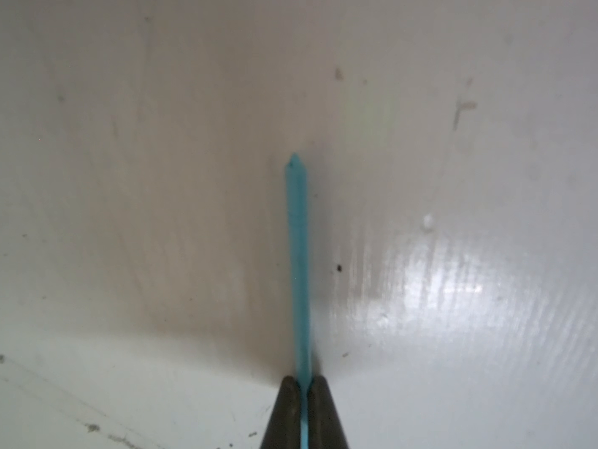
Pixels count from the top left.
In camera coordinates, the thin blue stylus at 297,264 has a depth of 8.0 cm.
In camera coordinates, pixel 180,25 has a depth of 6.2 cm.
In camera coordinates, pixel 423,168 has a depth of 6.8 cm.
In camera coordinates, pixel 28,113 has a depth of 7.1 cm.
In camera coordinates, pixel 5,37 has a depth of 6.5 cm.
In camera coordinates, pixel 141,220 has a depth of 7.9 cm.
